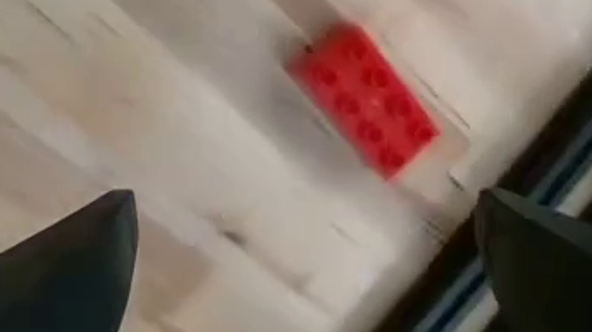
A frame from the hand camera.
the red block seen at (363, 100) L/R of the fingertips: right
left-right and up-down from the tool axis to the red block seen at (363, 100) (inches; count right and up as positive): 1.3, -0.9
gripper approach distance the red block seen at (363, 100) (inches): 5.2
